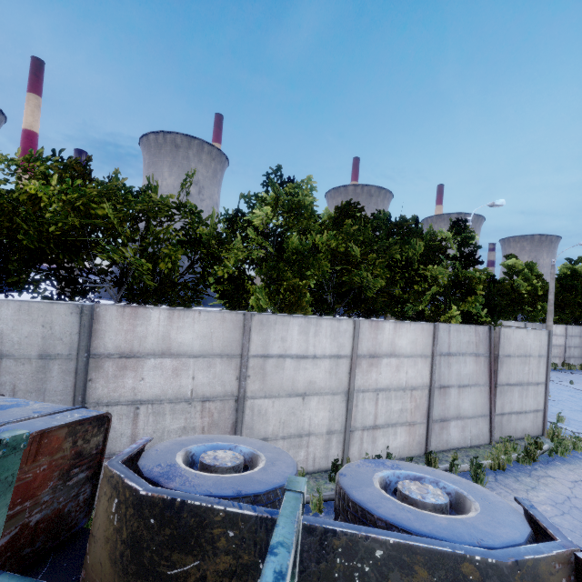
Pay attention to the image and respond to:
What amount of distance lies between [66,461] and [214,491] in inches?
48.4

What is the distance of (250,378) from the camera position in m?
6.30

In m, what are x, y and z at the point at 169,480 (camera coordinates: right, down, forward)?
(-0.80, 1.25, 1.91)

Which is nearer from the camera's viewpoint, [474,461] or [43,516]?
[43,516]

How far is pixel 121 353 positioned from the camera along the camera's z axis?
543cm

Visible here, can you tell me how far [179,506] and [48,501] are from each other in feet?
3.93

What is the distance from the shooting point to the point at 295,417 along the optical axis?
6.72 meters

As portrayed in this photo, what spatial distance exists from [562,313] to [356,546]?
124 feet

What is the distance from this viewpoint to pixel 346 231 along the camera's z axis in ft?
36.3

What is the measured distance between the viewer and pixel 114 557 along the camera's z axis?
1674mm

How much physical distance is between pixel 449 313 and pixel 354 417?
21.3ft

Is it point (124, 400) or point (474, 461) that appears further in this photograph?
point (474, 461)

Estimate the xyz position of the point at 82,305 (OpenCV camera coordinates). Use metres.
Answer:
(-3.60, 0.24, 5.02)

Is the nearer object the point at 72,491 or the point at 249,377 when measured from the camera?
the point at 72,491

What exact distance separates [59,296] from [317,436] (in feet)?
21.8

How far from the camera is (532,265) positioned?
28.0 metres

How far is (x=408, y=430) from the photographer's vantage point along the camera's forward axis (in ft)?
26.3

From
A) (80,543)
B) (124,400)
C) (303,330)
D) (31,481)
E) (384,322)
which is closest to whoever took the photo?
(31,481)

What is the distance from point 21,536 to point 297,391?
526 cm

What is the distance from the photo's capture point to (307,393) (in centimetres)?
682

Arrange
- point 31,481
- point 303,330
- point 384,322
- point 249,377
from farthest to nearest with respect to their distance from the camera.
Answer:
point 384,322 > point 303,330 > point 249,377 > point 31,481

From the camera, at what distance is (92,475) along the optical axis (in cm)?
242

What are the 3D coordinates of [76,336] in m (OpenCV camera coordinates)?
(-3.72, 0.78, 5.05)
